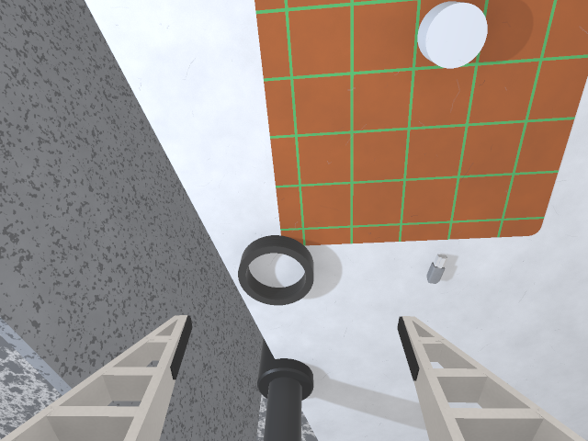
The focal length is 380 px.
how far away is the plug at <436, 269> from the camera in this shot
483 millimetres
Would you say the cylinder at <452, 34> is behind point <221, 383>, depth-wise, from the camera's view? Yes or no?
No
am i right that point <48, 156> is further from camera than point <566, 16>
Yes or no?
Yes
I'd like to know which is nearer the camera: point <300, 314> or point <568, 86>.
Point <568, 86>
